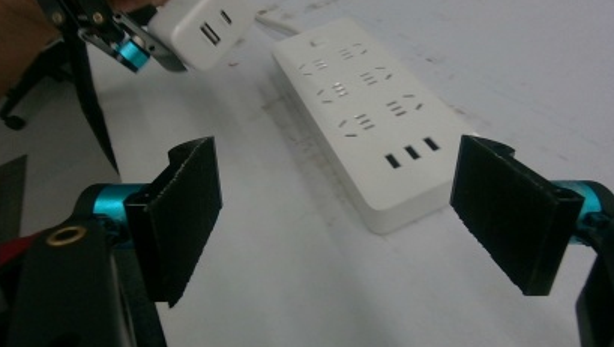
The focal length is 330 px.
is the point at (509,182) nearer to camera compared to the point at (128,104)
(Y/N)

Y

Taking depth into account, what's the distance between the point at (485,69) and the charger at pixel (203,18), in centimetres? Digits only.

24.0

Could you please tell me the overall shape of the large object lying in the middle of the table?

It is a long rectangular block with rounded corners.

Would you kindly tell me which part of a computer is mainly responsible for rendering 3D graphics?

The graphics processor (GPU)

Which is further into the scene, the point at (485,69) or the point at (388,340)?

point at (485,69)

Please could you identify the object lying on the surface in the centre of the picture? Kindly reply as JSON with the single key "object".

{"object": "power strip"}

Which would the camera see as farther away: the point at (236,275) or the charger at pixel (203,18)?

point at (236,275)

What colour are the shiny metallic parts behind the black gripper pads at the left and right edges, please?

They are a bright turquoise blue.

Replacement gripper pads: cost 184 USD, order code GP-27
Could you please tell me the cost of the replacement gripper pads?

184 USD

